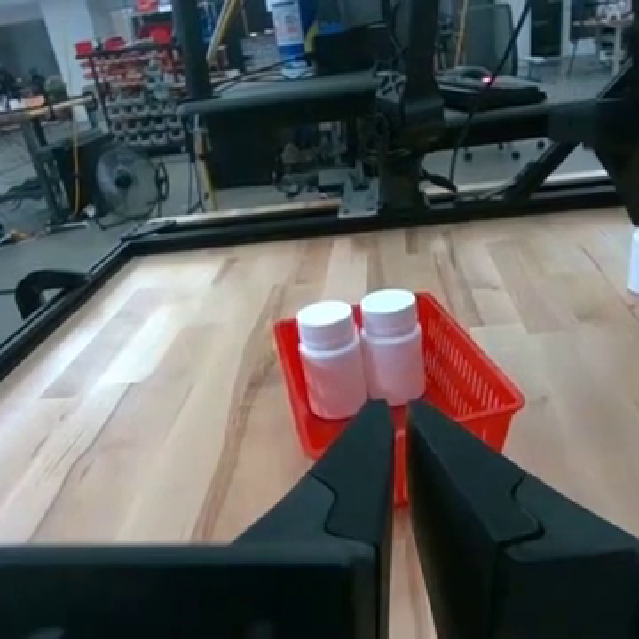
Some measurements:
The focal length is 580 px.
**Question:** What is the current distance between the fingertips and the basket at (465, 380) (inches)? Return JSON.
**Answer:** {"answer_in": 9.8}

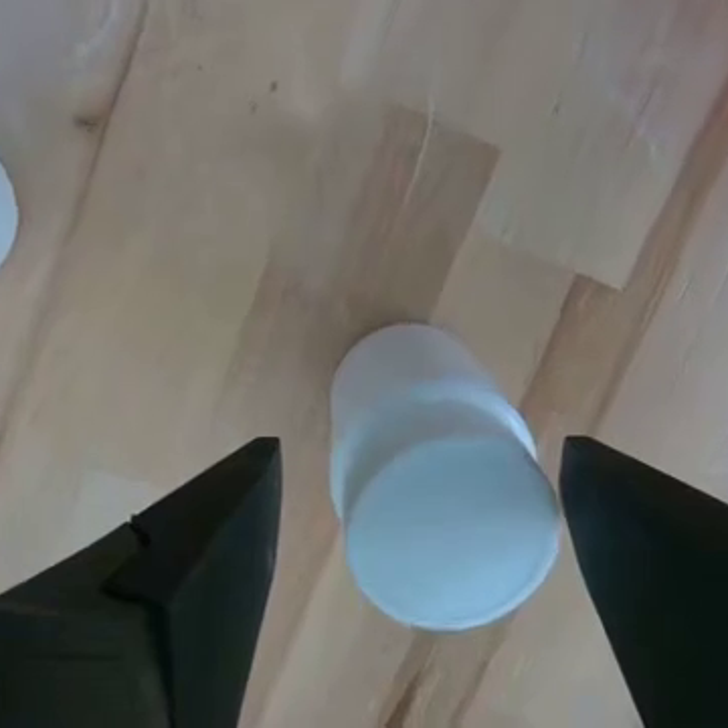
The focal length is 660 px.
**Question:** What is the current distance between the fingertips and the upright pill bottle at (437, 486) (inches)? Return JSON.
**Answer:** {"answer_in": 0.2}

